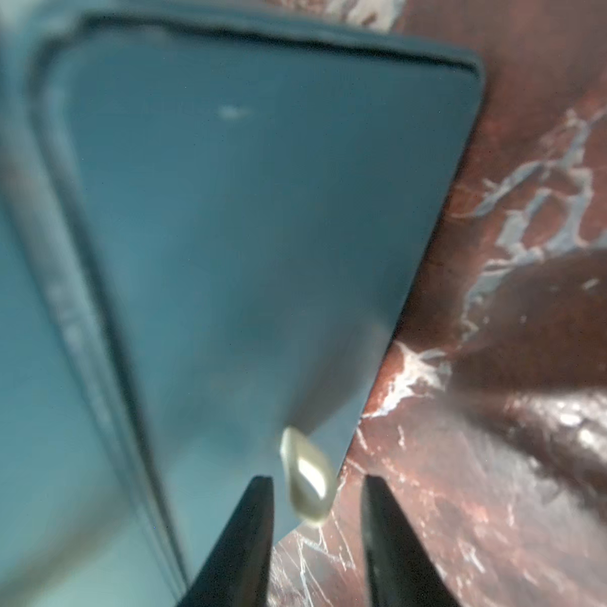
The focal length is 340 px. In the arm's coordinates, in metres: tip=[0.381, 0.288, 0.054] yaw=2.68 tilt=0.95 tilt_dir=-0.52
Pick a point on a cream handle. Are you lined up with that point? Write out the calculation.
Cream handle: pixel (306, 473)
Going straight down, the gripper lands at: (317, 493)
Gap right in the picture ≈ -0.003 m
Gap up in the picture ≈ 0.005 m
Picture right, in the arm's axes = (cos(yaw), sin(yaw)) = (cos(2.68), sin(2.68)) = (-0.895, 0.445)
Picture up, in the arm's axes = (-sin(yaw), cos(yaw)) = (-0.445, -0.895)
Move = gap right × picture right + gap up × picture up = -0.003 × (-0.895, 0.445) + 0.005 × (-0.445, -0.895) = (0.000, -0.006) m
Target = tip + move = (0.381, 0.288) + (0.000, -0.006) = (0.381, 0.282) m
Distance to move = √(0.000² + (-0.006)²) = 0.006 m
Lined up (within 0.02 m)? 0.006 < 0.02, so yes
